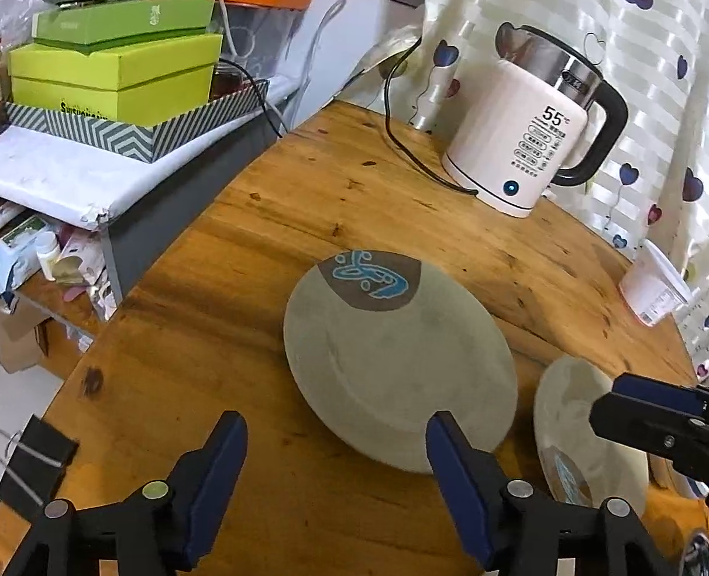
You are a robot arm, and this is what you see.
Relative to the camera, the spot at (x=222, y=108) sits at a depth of 34.2cm.
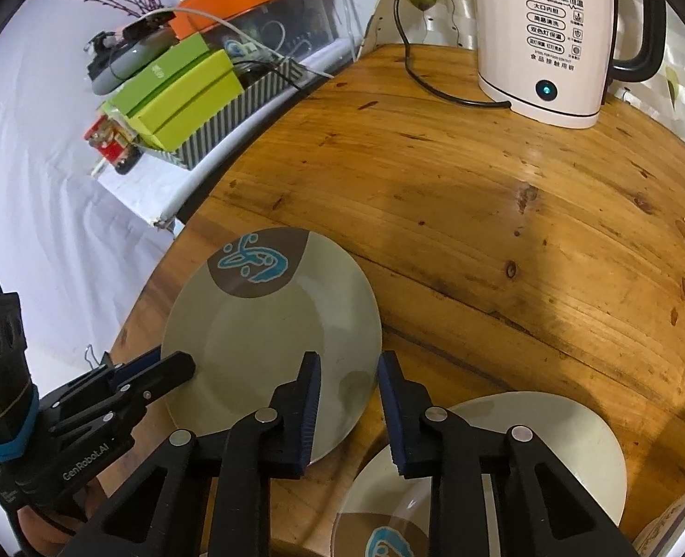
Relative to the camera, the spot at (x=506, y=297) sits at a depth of 13.8cm.
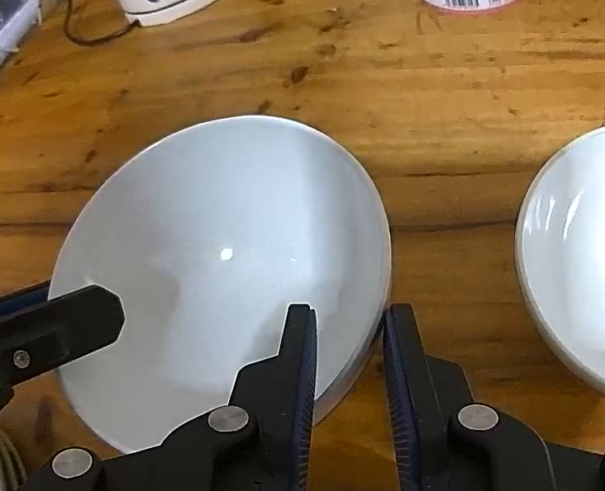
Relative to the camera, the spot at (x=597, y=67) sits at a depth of 26.2cm.
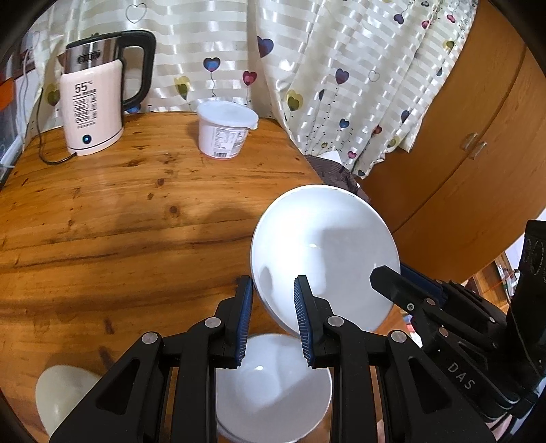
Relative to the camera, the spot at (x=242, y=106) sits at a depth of 38.0cm.
